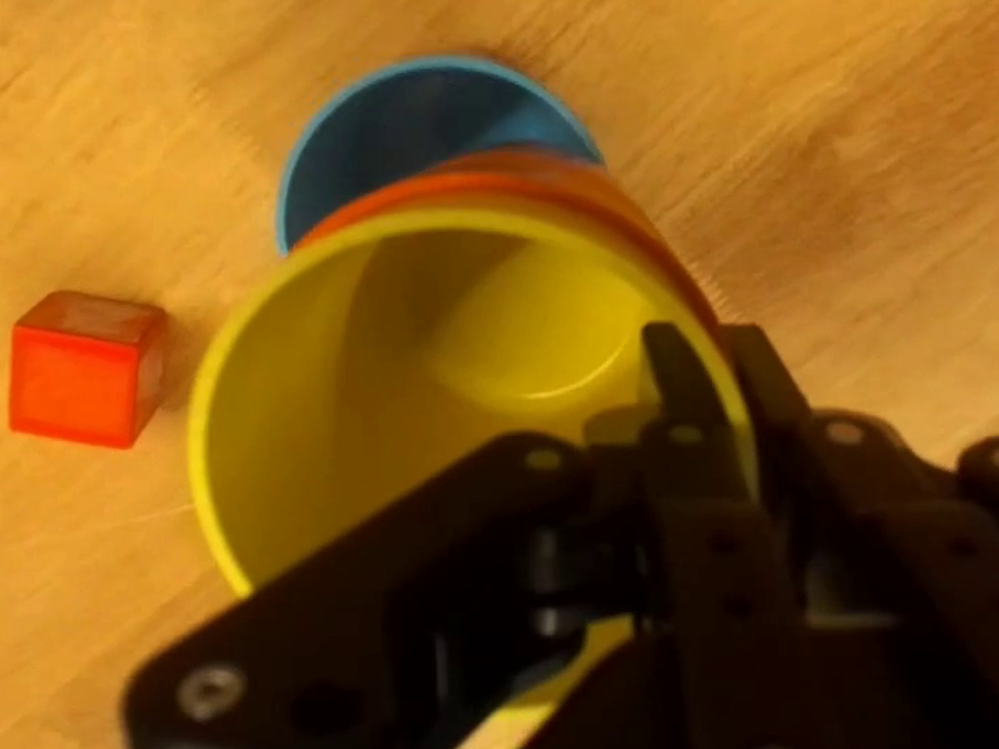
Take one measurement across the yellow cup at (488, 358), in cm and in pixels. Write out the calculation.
True size: about 7.9 cm
Opposite edges: (191, 435), (689, 306)
Size in pixels = sqrt((689 - 191)^2 + (435 - 306)^2) = 514 px
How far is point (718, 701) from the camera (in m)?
0.075
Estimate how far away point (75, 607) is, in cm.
36.5
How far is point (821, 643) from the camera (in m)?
0.091
